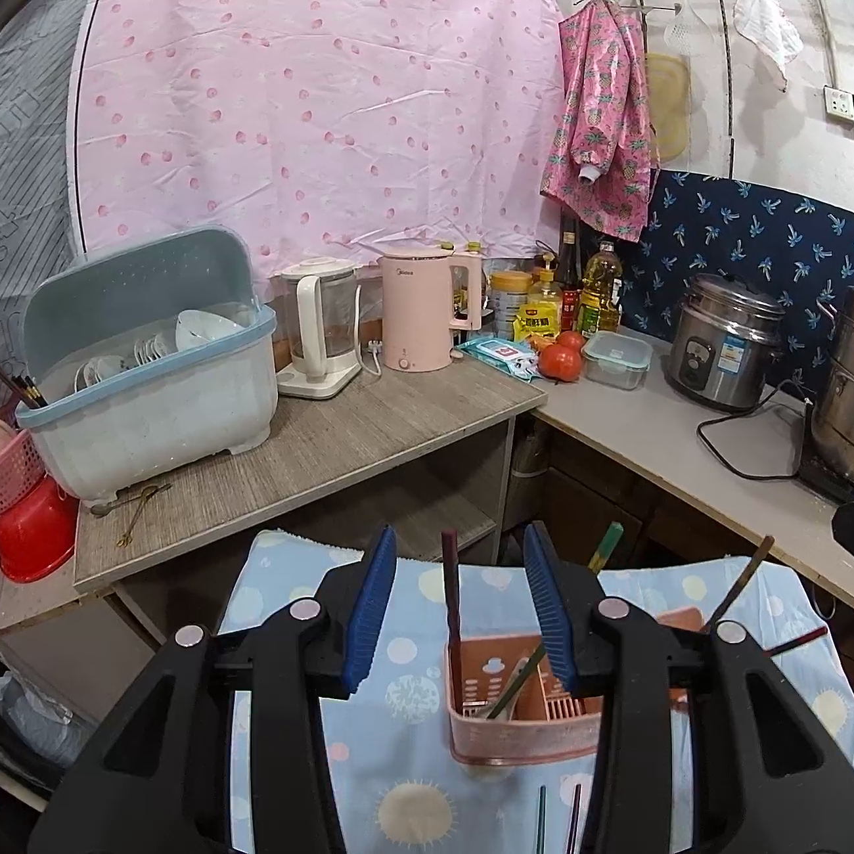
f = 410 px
How wide must the gripper open to fit around the pink kettle at (419, 280)?

18.9 cm.

Which is closer: the dish rack at (550, 728), the pink kettle at (419, 280)?

The dish rack.

